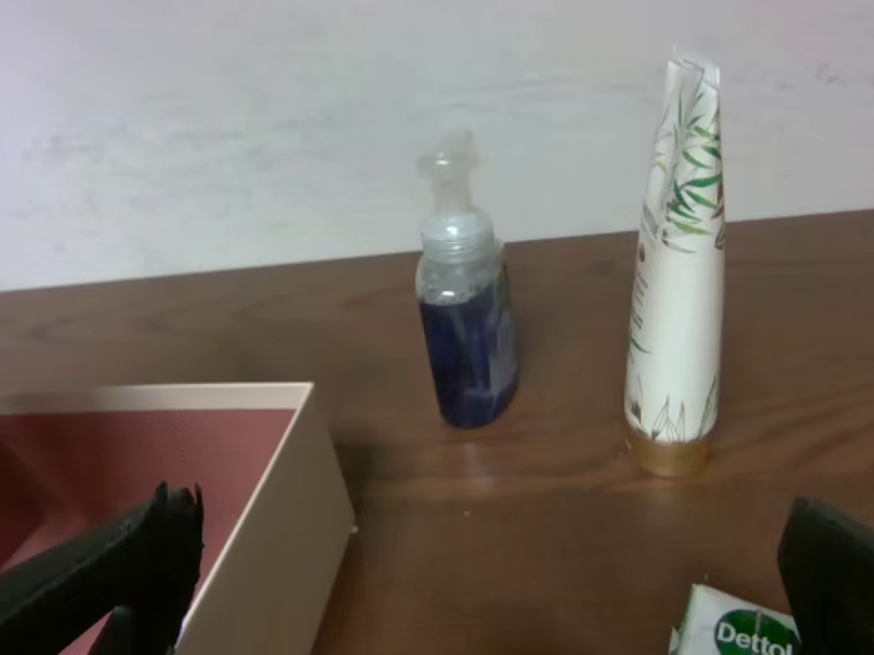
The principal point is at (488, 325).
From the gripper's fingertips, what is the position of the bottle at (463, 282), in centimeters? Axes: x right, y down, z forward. (-1.3, -5.8, 23.1)
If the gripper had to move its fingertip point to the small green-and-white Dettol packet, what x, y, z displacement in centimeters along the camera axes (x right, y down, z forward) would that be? (9.0, 7.7, 12.1)
